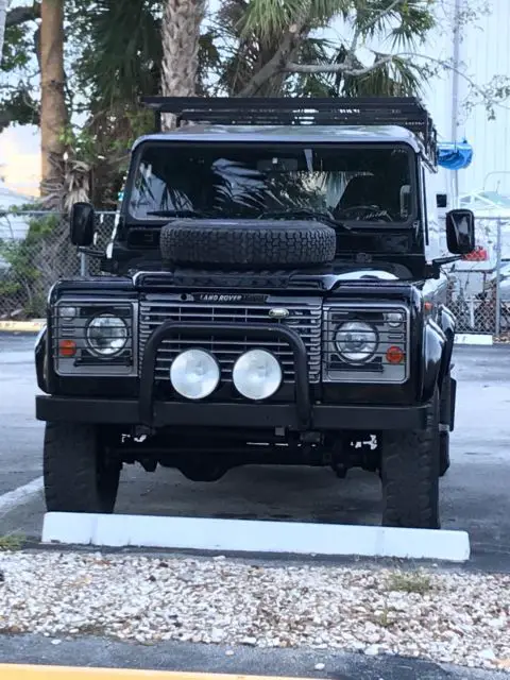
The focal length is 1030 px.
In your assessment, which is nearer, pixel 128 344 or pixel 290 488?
pixel 128 344

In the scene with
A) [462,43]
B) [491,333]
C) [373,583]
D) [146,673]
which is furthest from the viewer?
[462,43]

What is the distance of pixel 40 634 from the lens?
4.20 m

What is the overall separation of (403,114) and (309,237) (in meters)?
2.26

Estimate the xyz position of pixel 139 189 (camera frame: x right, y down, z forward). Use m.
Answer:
(-0.73, -0.95, 6.52)

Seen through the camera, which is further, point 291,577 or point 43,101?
point 43,101

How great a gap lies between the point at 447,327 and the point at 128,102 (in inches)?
413

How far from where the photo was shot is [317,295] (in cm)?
502

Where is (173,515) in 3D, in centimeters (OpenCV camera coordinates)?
(-50, 109, 636)

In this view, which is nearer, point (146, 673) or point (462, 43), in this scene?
point (146, 673)

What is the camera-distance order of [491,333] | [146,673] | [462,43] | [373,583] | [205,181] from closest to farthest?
[146,673] → [373,583] → [205,181] → [491,333] → [462,43]

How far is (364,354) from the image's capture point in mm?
4969

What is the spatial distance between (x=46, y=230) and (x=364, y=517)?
38.1ft

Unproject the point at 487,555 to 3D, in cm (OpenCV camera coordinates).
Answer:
(123, 114, 543)

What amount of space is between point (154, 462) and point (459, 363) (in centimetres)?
822

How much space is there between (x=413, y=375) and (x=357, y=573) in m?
0.98

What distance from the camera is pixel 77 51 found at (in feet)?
57.7

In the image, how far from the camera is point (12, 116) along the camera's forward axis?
19.3m

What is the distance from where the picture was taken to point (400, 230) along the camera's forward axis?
246 inches

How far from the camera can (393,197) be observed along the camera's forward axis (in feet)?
20.8

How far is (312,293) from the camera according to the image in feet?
16.5

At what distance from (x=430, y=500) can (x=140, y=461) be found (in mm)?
1643

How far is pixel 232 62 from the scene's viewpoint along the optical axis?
15789 millimetres
